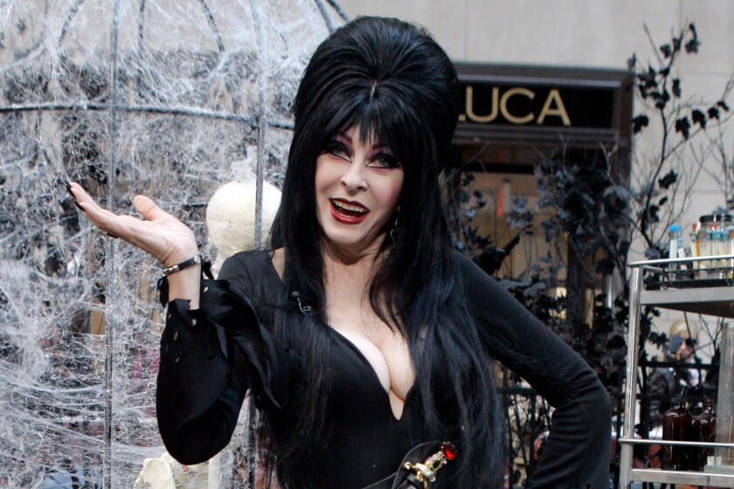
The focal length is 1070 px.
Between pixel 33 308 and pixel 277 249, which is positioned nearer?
pixel 277 249

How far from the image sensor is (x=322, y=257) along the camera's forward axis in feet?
6.93

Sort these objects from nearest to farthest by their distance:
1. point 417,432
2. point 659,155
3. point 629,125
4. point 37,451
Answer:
point 417,432 < point 37,451 < point 659,155 < point 629,125

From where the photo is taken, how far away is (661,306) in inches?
119

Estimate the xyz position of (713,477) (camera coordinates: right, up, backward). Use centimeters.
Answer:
(90, -61, -278)

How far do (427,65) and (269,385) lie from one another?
28.1 inches

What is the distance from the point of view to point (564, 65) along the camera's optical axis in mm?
8664

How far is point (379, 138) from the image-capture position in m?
2.01

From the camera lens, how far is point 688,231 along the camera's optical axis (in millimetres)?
7867

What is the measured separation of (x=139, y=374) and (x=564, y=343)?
1.24 metres

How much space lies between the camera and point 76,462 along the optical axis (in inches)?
115

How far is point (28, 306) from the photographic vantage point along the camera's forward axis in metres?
3.02

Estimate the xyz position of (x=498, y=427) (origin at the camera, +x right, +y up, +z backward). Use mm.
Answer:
(268, -373, -2178)

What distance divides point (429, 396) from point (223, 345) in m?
0.47

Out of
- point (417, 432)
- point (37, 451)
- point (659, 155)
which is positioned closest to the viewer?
point (417, 432)

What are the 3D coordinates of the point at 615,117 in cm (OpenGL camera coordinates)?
(201, 103, -862)

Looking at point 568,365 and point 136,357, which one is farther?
point 136,357

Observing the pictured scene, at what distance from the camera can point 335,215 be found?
6.66 ft

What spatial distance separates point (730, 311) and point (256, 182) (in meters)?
1.42

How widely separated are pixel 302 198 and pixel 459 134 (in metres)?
6.71

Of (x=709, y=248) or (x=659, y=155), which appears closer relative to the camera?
(x=709, y=248)

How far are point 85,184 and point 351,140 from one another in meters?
1.39

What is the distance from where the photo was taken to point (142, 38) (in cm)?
309
